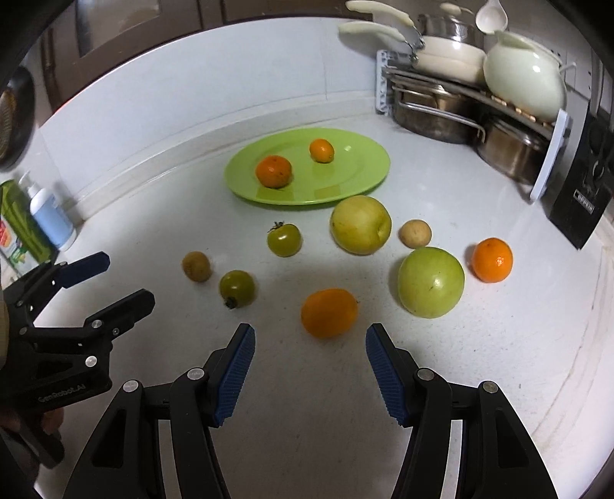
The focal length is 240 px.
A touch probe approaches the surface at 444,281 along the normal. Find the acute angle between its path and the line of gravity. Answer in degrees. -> 30
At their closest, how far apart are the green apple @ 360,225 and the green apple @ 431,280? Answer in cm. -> 3.2
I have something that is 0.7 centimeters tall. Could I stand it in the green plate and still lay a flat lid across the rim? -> yes
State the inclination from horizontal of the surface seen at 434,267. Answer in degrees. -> 19
